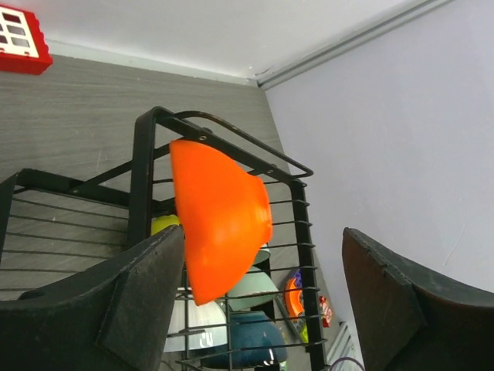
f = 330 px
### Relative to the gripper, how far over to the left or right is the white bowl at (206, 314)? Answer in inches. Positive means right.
-2.6

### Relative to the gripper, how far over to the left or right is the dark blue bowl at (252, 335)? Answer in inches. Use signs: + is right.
-0.7

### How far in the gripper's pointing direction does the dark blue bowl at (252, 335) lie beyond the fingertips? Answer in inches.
2.1

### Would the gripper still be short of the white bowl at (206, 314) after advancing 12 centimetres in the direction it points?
no

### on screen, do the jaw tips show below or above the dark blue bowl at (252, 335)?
above

